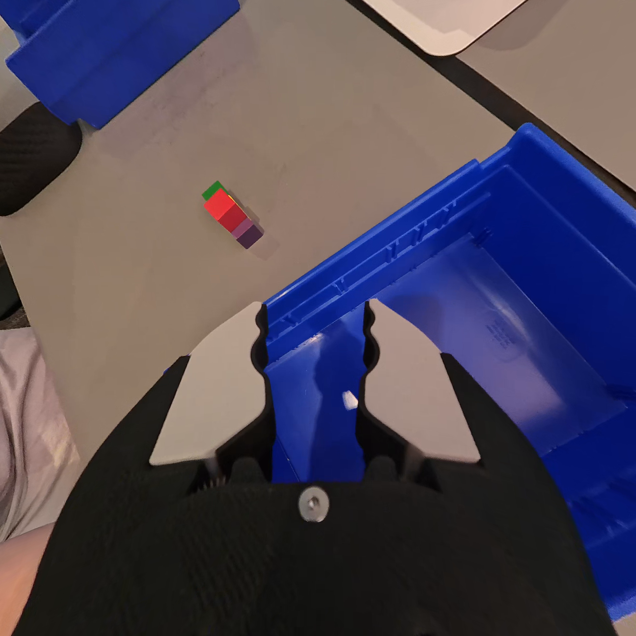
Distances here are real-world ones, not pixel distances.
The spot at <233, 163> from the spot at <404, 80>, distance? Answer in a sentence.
The vector from the spot at <233, 163> to the spot at <404, 80> has a length of 21.4 cm.
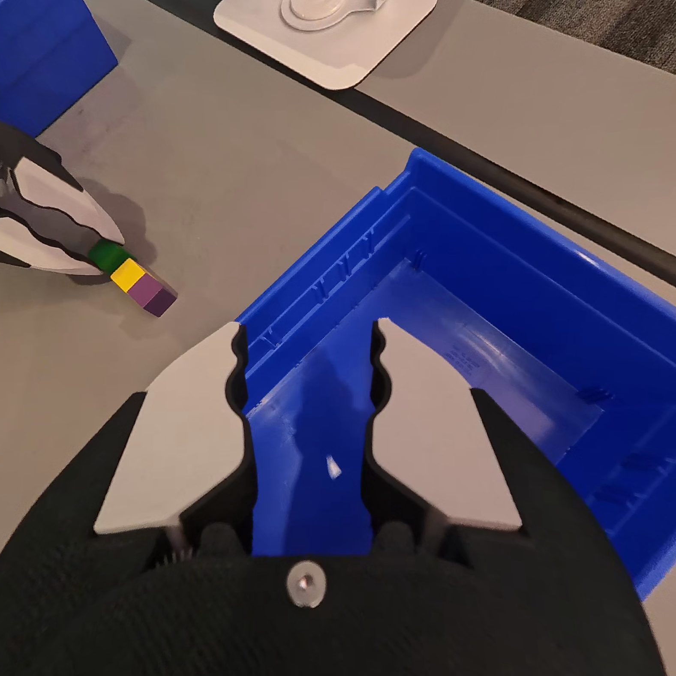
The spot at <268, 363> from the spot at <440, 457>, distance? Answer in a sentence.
The vector from the spot at <268, 363> to the spot at <440, 457> has a length of 18.4 cm.
